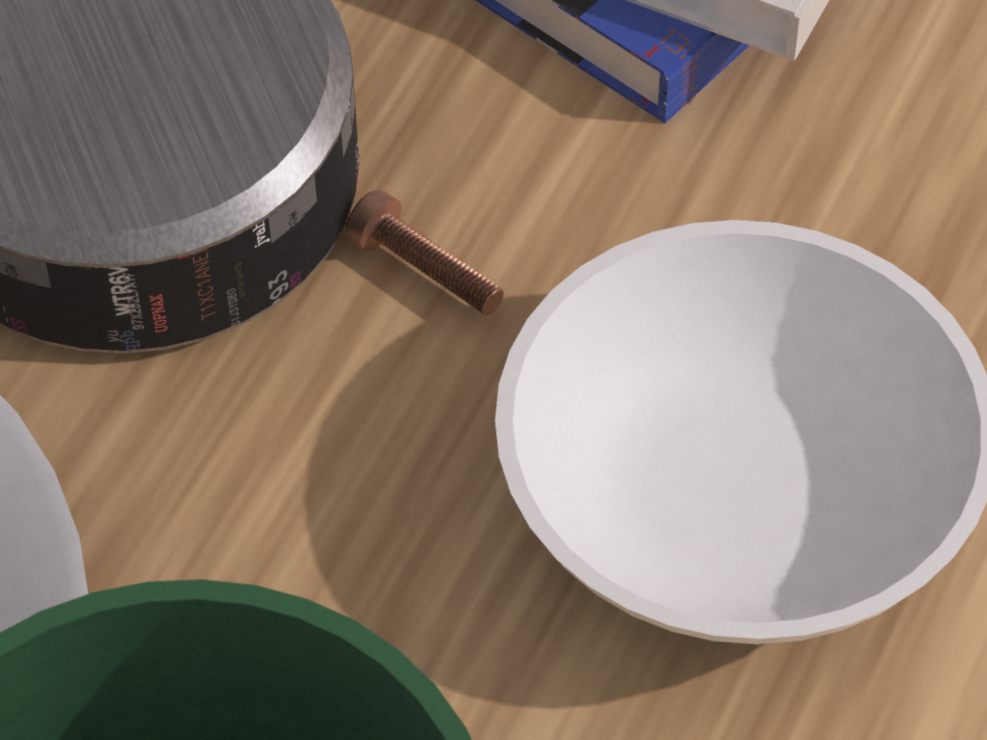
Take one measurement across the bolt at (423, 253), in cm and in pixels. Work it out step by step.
True size ≈ 3.3 cm
Edge pixels: (354, 207), (499, 304)
Apparent size = √((499 - 354)² + (304 - 207)²) = 174 px
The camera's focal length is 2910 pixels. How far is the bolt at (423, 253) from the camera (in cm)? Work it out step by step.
Distance = focal length · true size / apparent size = 2910 · 3.3 / 174 = 55.2 cm
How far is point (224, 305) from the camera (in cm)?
52.5
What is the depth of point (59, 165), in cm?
51.5
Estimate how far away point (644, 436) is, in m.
0.52
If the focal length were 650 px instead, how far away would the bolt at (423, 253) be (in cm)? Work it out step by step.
Distance = focal length · true size / apparent size = 650 · 3.3 / 174 = 12.3 cm
